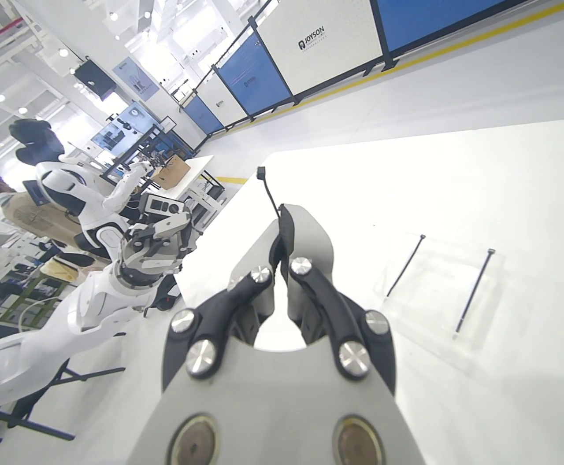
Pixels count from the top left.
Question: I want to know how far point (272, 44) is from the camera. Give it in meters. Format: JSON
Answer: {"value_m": 2.48}

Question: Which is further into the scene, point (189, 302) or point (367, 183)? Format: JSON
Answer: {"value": "point (189, 302)"}

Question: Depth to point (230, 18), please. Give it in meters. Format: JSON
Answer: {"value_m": 3.76}

